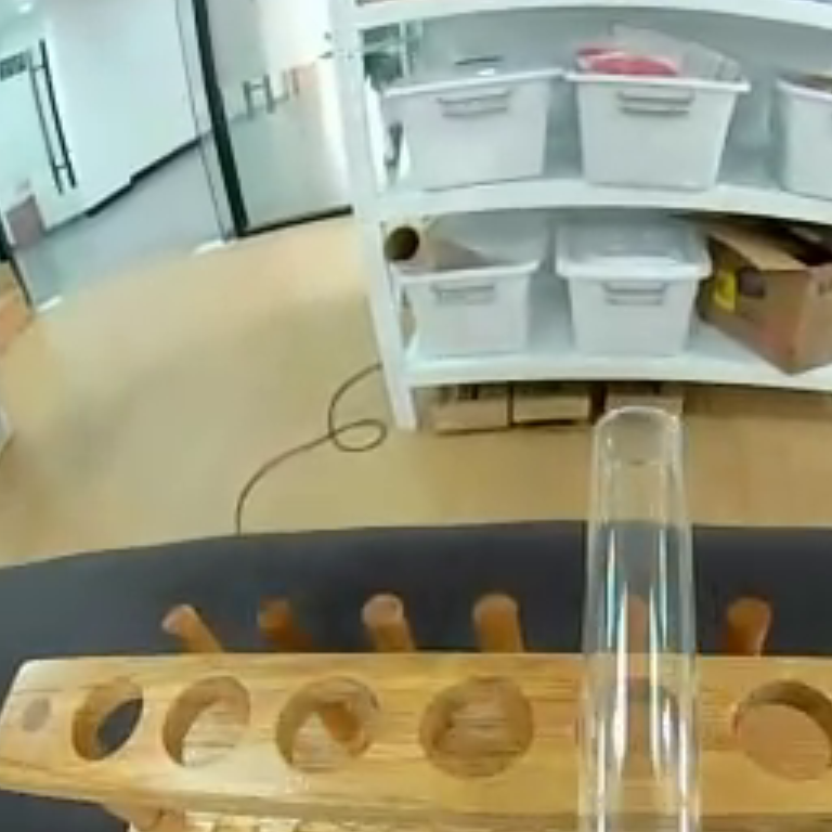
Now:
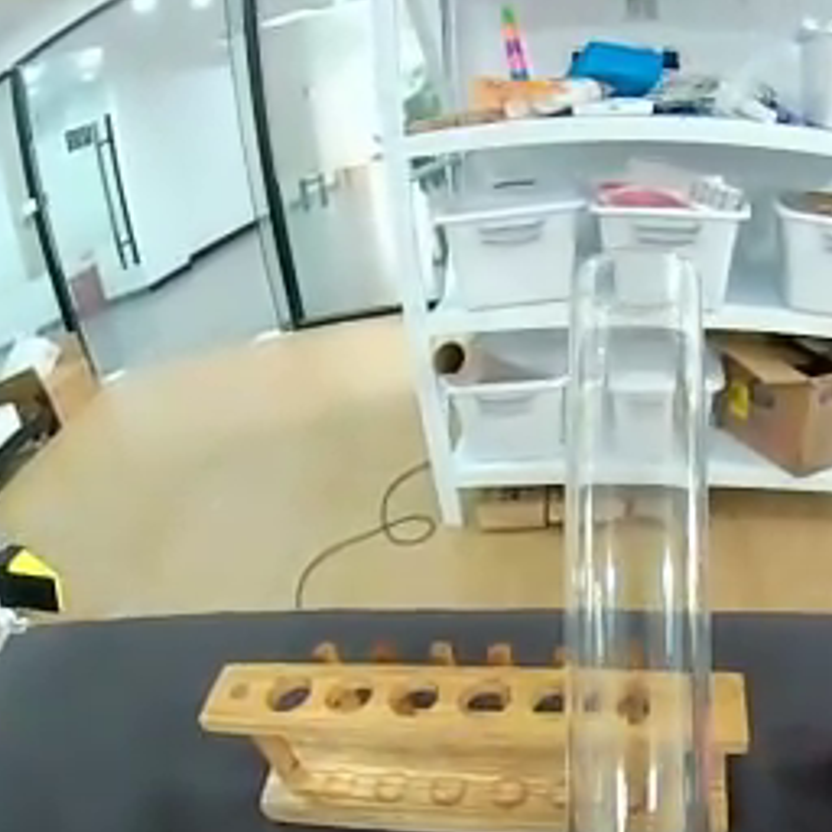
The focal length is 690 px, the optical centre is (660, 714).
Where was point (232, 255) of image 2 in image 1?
[175, 172]
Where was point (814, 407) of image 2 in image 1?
[810, 299]
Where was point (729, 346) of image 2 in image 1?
[718, 229]
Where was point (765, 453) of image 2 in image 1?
[754, 348]
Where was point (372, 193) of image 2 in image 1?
[321, 92]
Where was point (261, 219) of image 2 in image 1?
[204, 131]
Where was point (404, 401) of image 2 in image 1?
[353, 302]
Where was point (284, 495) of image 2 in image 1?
[223, 408]
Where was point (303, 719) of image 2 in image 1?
[123, 773]
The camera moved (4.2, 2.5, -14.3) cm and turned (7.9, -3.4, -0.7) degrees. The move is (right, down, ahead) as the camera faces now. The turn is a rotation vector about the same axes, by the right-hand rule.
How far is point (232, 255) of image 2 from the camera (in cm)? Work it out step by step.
Same point in image 1: (175, 172)
Lens distortion: too large to triangulate
Estimated depth ≈ 309.6 cm
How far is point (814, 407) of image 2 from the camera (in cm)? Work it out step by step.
Same point in image 1: (810, 299)
Lens distortion: too large to triangulate
Estimated depth ≈ 140.7 cm
